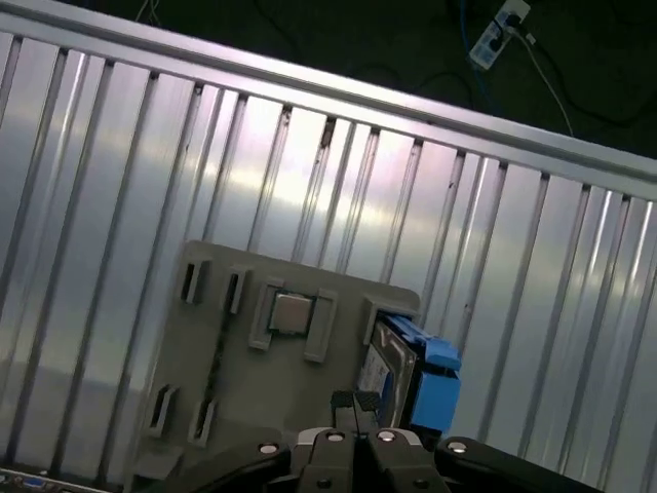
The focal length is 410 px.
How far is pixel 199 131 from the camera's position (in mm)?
354

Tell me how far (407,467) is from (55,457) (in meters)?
0.377

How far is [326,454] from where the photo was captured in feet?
0.351

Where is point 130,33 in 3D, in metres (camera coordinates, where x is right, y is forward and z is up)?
(-0.170, 0.349, 0.190)

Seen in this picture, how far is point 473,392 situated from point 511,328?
0.222 ft

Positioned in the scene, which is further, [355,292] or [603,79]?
[603,79]

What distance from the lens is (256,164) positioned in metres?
0.356

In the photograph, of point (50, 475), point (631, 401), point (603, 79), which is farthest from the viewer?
point (603, 79)

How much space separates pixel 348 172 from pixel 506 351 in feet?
0.708

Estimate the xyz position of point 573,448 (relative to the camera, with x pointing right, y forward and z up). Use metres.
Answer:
(0.224, 0.365, -0.178)

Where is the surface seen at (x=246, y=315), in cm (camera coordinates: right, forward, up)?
(-6.8, 34.4, -5.3)

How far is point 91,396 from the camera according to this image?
349 mm

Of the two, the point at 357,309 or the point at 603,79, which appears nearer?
the point at 357,309

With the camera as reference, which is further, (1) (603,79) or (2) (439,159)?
(1) (603,79)

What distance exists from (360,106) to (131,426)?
0.346 m

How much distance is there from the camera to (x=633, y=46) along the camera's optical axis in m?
1.216

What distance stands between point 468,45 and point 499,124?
101.5cm

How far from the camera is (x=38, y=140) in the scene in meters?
0.349

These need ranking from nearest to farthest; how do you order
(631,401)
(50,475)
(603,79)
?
(50,475), (631,401), (603,79)

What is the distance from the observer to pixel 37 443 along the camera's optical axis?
13.66 inches

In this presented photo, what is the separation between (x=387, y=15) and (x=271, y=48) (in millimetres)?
359

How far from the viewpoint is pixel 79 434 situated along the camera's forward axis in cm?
34.9

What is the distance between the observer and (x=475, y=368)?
1.191 ft
